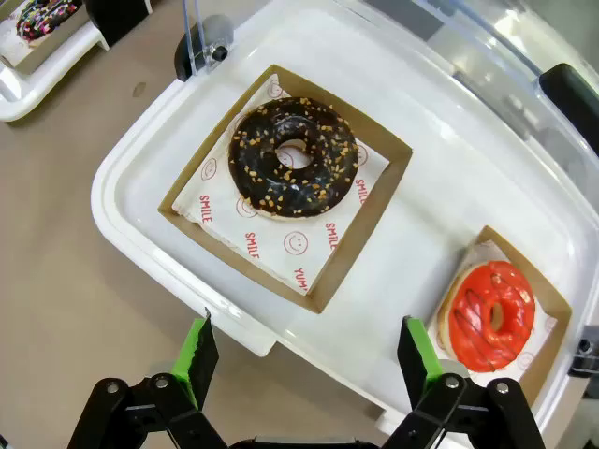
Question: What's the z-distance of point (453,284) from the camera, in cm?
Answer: around 24.1 centimetres

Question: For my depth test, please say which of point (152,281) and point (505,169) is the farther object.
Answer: point (505,169)

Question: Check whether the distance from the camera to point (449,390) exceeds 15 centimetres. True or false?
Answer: false

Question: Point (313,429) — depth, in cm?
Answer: around 23.5 centimetres

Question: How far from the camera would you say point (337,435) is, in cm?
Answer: around 23.7 centimetres

